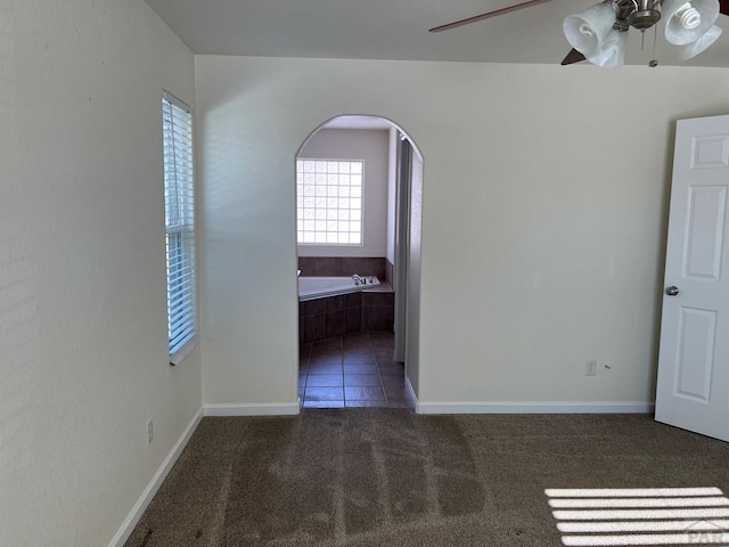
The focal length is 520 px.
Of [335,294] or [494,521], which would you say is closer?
[494,521]

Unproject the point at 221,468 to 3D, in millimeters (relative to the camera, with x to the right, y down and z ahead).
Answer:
(-781, 1068, 2859)

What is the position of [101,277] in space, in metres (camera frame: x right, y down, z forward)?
(-1.00, 0.02, 2.00)

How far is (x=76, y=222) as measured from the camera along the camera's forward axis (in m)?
1.80

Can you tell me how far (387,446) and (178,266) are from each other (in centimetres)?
165

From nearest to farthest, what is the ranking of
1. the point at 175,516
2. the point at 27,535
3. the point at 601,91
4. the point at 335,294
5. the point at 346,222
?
the point at 27,535 → the point at 175,516 → the point at 601,91 → the point at 335,294 → the point at 346,222

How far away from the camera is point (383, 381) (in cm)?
436

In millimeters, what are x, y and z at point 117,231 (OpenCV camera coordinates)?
(-1007, -170, 2137)

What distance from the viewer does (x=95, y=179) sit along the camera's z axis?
6.35 feet

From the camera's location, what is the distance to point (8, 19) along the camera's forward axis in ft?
4.74

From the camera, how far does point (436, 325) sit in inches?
142

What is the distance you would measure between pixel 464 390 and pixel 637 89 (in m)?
2.34

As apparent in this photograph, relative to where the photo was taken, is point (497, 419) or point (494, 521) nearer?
point (494, 521)

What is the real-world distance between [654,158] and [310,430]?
2.92m

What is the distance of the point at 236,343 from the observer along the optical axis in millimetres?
3570

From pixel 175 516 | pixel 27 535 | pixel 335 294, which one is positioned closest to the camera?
pixel 27 535

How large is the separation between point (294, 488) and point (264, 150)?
205 centimetres

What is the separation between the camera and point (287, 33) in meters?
2.86

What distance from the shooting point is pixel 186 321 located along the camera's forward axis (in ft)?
10.6

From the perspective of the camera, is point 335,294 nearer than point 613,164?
No

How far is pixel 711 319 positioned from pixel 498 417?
1.49 m

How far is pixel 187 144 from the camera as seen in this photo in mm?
3201

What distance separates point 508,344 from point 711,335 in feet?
4.10
